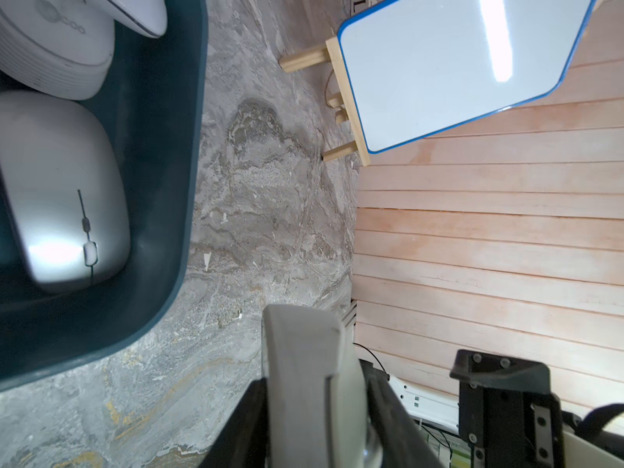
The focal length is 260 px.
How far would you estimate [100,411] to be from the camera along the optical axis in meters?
0.202

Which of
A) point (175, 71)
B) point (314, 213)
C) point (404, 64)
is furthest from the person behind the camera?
point (314, 213)

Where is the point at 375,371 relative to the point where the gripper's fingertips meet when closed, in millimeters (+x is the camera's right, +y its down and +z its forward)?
(127, 208, 427)

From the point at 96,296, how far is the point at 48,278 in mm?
31

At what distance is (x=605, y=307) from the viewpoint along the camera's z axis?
0.576m

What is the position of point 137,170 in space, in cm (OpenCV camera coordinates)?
(-12.9, -4.4, 19.8)

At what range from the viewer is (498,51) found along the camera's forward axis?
349 millimetres

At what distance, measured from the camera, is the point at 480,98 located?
0.400m

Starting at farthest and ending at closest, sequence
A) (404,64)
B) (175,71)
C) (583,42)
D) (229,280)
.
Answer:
(583,42)
(404,64)
(229,280)
(175,71)

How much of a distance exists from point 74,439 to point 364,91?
0.457 m

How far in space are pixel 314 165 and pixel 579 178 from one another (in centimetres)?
60.9

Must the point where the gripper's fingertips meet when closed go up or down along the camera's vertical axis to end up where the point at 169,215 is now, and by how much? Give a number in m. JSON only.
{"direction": "up", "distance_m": 0.064}

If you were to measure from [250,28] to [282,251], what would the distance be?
0.894 feet

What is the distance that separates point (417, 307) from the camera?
75.8cm

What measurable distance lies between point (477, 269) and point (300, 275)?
0.505 meters

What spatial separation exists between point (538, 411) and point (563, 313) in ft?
1.952

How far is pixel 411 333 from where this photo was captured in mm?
771

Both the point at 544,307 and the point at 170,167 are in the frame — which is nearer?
the point at 170,167

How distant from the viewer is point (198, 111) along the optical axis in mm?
183

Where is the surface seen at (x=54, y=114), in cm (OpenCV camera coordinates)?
(-14.6, -6.4, 15.4)

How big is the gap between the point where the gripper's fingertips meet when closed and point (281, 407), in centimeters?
2.7

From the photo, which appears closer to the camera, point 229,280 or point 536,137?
point 229,280

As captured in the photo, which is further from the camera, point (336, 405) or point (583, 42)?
point (583, 42)

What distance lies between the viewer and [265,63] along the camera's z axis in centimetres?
34.2

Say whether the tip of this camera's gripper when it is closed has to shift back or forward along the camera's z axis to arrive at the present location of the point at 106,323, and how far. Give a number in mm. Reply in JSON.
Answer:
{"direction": "forward", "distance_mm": 68}

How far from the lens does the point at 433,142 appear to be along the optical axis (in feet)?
2.333

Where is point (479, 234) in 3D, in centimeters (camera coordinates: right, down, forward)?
(43.9, 0.3, 67.7)
